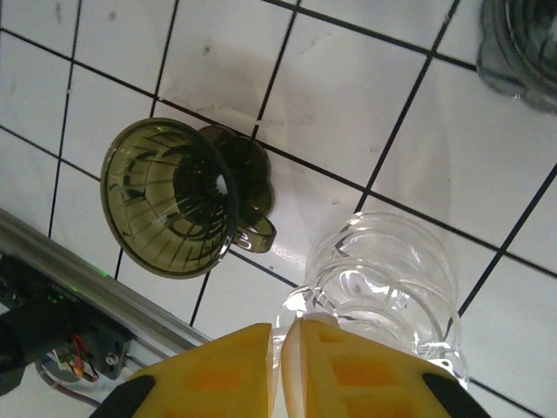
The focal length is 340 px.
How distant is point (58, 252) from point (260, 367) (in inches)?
16.12

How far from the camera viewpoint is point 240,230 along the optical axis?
0.755 ft

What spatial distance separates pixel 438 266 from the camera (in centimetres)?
25.0

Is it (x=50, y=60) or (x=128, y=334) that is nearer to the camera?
(x=50, y=60)

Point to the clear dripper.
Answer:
(383, 271)

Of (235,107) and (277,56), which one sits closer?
(277,56)

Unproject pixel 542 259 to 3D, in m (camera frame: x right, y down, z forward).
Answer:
(0.176, 0.031, 0.227)

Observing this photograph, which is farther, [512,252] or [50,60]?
[50,60]

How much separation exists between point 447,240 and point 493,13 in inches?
5.69

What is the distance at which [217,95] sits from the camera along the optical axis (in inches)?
11.05

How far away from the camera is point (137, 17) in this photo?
0.950 feet

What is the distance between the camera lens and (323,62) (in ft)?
0.81

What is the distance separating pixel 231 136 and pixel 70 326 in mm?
294

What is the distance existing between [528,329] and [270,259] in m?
0.20

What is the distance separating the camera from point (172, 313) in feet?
1.15

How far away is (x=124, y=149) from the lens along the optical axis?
0.23m

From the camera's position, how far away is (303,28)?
0.25m

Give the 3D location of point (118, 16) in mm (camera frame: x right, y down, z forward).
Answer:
(-138, -170, 295)
